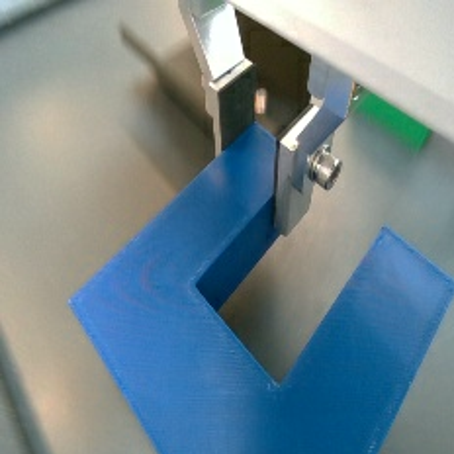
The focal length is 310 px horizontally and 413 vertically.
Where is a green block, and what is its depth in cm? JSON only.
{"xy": [413, 134], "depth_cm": 21.9}
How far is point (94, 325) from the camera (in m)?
0.112
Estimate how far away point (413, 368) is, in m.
0.105
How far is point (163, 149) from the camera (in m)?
0.225
